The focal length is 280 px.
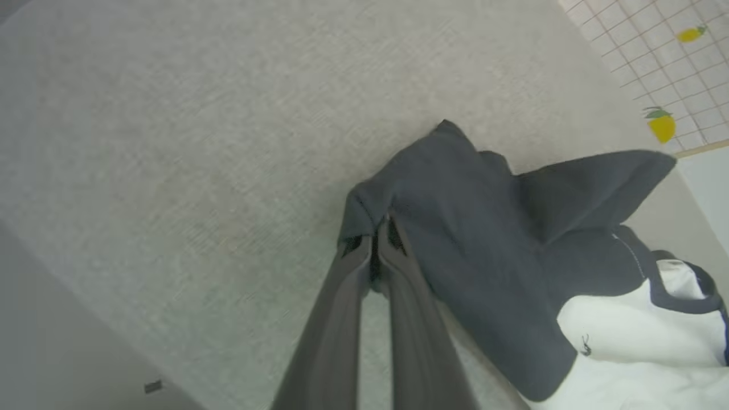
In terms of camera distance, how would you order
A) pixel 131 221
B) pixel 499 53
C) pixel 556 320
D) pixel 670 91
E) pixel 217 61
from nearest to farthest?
pixel 131 221 → pixel 217 61 → pixel 556 320 → pixel 499 53 → pixel 670 91

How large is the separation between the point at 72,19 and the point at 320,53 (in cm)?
13.2

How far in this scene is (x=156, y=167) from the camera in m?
0.131

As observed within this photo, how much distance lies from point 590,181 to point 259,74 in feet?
0.684

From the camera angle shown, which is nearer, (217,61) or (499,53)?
(217,61)

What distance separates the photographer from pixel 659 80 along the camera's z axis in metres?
0.639

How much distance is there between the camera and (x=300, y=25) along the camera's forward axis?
0.166 meters

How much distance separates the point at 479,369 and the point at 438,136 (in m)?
0.142

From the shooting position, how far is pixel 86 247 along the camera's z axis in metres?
0.120

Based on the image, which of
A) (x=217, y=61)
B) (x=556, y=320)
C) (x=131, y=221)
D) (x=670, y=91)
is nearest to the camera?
(x=131, y=221)

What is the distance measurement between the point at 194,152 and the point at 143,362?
0.322ft

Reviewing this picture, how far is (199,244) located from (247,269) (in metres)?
0.026

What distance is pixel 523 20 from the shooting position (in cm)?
24.5

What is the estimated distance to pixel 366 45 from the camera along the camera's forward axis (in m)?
0.177

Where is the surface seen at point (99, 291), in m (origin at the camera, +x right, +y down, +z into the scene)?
(-0.120, 0.044, 0.119)

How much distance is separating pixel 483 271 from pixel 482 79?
138 mm

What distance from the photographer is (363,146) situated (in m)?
0.160

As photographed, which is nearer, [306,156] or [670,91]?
[306,156]

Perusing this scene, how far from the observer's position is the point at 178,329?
0.411 feet

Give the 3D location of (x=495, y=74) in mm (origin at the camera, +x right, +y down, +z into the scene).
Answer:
(98, -91, 210)

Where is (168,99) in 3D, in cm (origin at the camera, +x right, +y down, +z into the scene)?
(-9.9, -4.7, 13.7)

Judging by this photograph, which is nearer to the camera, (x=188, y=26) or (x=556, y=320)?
(x=188, y=26)

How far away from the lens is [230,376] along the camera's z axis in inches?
5.08
